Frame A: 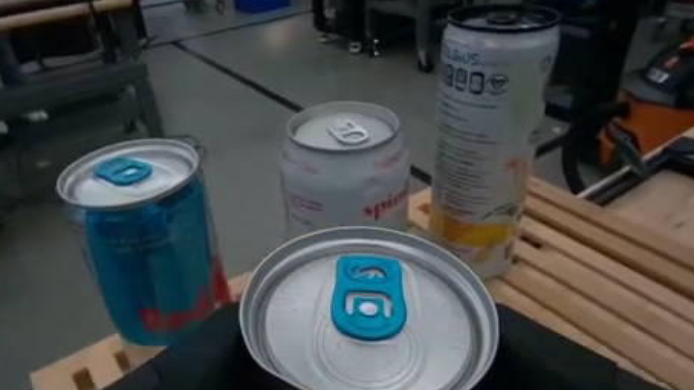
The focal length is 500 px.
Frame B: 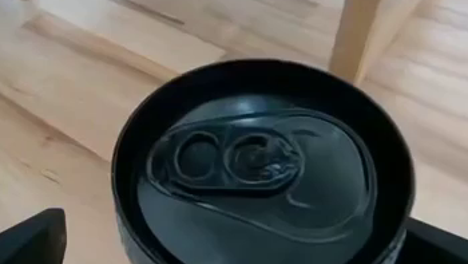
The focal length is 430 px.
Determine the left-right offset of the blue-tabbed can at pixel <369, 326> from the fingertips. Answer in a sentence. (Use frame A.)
For the fingers to line up with the blue-tabbed can at pixel <369, 326>, the hand should shift 0.3 cm left.
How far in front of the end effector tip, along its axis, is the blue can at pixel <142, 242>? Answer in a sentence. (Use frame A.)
The approach depth from the fingertips to the blue can at pixel <142, 242> is about 6.7 cm.
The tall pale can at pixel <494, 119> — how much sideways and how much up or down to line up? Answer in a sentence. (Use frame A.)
Pointing the fingers straight at the tall pale can at pixel <494, 119> calls for a shift of 7.3 cm right and 3.0 cm up.
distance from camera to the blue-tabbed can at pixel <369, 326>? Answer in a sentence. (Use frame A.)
The z-distance from the camera to the blue-tabbed can at pixel <369, 326> is 9.1 cm.
